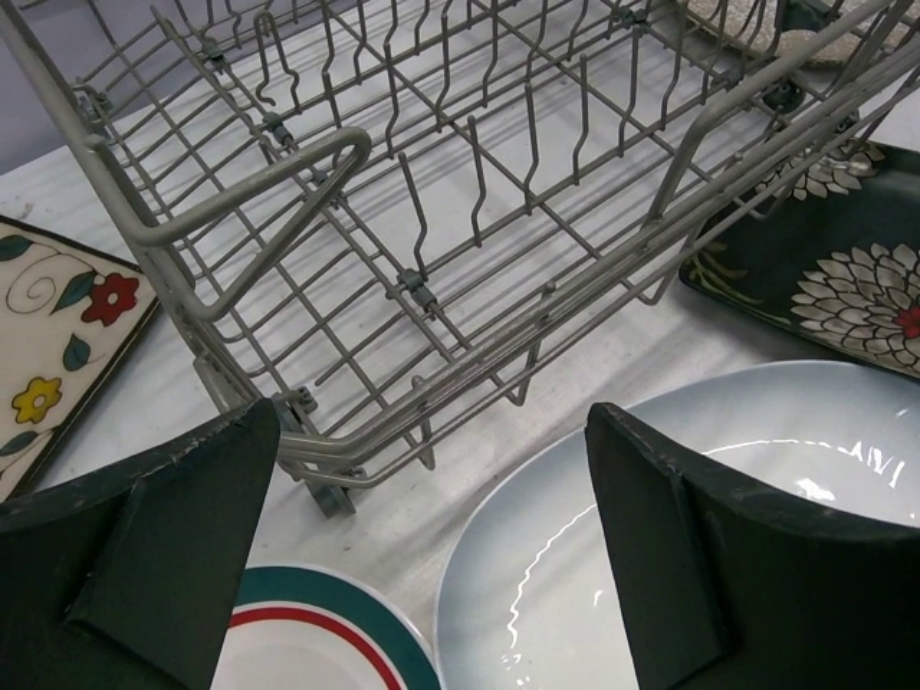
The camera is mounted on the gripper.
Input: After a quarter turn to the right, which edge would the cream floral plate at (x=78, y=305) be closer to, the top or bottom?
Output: Top.
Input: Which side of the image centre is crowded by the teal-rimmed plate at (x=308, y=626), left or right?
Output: Left.
